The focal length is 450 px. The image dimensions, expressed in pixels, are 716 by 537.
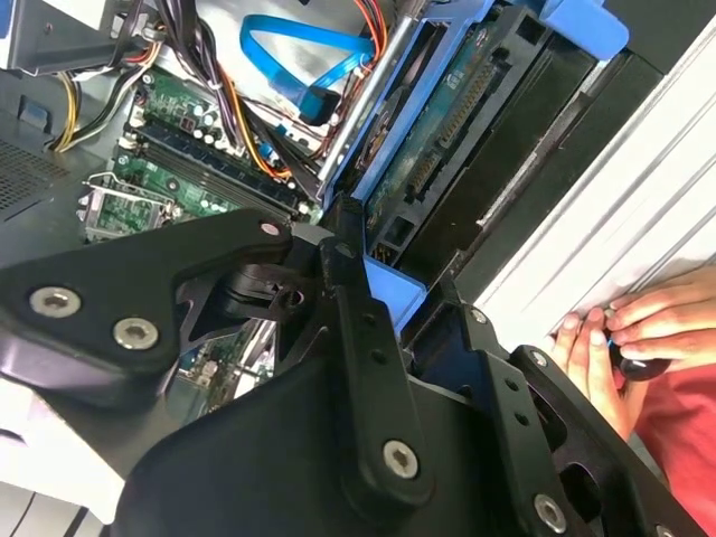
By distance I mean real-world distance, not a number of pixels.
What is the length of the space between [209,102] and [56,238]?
166mm

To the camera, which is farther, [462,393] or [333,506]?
[462,393]

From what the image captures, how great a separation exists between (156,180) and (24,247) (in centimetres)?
11.1

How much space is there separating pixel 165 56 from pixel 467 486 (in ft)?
1.190

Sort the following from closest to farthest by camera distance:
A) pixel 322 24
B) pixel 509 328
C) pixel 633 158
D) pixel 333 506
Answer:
pixel 333 506
pixel 322 24
pixel 633 158
pixel 509 328

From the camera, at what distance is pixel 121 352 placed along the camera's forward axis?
0.210 feet

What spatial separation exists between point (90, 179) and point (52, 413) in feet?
1.140

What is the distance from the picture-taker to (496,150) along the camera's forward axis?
11.9 centimetres

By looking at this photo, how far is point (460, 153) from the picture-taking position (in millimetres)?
121

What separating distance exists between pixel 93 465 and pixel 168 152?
338 mm

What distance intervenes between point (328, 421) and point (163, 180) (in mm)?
356

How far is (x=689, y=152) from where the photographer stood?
0.371 meters

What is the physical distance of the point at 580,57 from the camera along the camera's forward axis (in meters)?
0.106

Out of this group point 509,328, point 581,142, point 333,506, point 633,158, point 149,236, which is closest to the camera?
point 333,506

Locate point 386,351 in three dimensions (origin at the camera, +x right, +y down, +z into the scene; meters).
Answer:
(0.006, 0.017, 0.086)

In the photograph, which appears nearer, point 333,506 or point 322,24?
point 333,506

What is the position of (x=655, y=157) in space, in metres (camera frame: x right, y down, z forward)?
(0.255, -0.092, 0.374)

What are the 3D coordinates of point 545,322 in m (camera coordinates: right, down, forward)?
(0.198, 0.060, 0.463)

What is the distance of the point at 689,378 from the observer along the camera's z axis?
22.06 inches

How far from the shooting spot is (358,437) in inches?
2.57

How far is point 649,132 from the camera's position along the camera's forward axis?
36.4 cm

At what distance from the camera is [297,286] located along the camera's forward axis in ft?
0.379

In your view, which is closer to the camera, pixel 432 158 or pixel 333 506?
pixel 333 506
